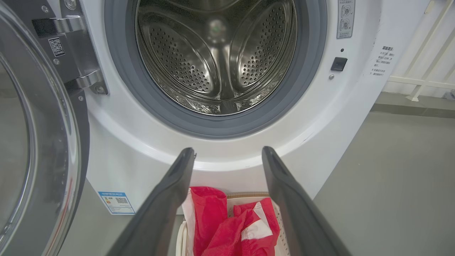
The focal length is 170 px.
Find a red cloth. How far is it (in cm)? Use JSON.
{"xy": [242, 235], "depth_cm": 35.0}
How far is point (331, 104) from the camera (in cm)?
32.0
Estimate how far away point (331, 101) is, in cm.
31.7
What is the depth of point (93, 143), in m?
0.323
